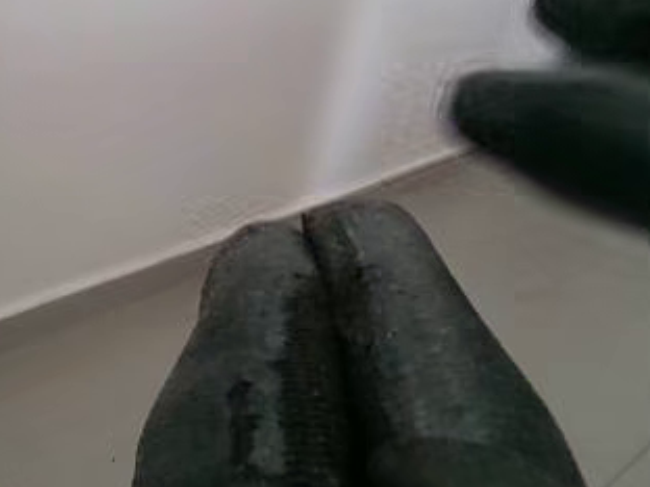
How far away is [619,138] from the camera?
0.15m

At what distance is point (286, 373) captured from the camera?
2.62 inches

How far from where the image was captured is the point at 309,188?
4.336 ft

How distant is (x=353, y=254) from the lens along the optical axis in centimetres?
8.2

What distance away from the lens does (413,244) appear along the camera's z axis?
8.5cm

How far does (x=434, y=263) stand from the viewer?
85 millimetres

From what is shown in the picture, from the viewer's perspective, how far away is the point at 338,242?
8.6 cm

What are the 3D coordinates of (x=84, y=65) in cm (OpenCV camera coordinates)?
(-25.3, -18.7, 86.4)

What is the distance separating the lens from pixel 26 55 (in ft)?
2.66

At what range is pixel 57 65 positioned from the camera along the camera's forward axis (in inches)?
33.14
